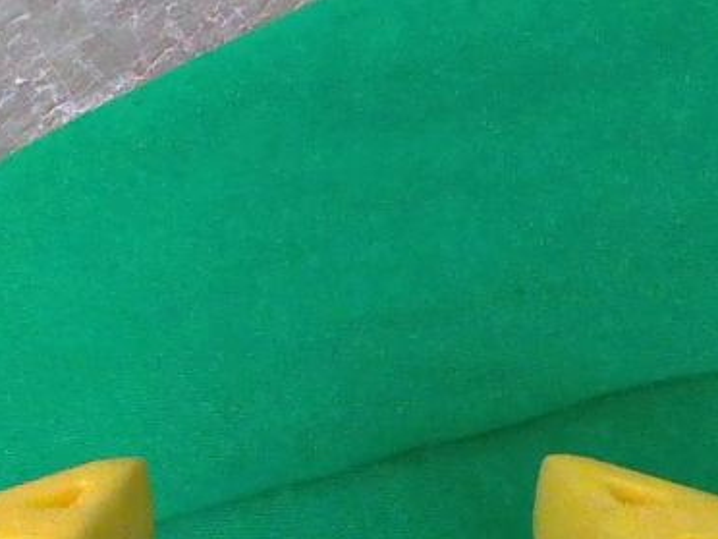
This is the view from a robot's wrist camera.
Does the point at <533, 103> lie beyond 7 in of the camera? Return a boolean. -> False
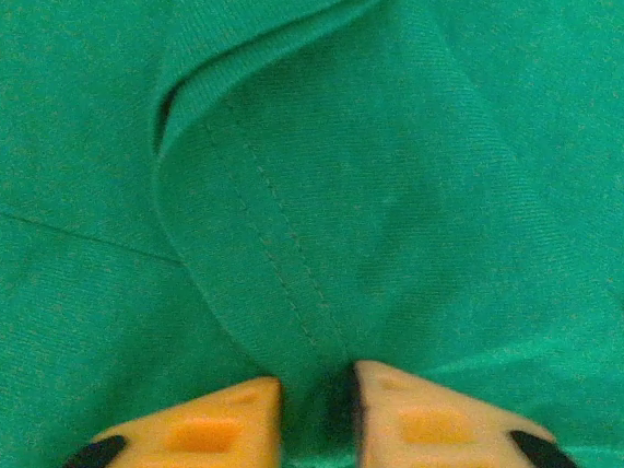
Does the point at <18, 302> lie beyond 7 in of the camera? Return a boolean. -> False
